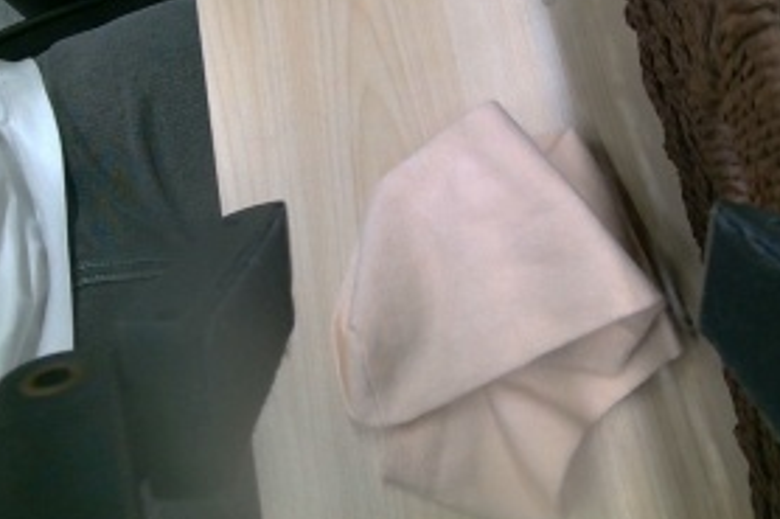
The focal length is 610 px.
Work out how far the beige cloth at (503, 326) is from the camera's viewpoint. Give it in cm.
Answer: 19.4
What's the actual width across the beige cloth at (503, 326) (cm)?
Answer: 10.5
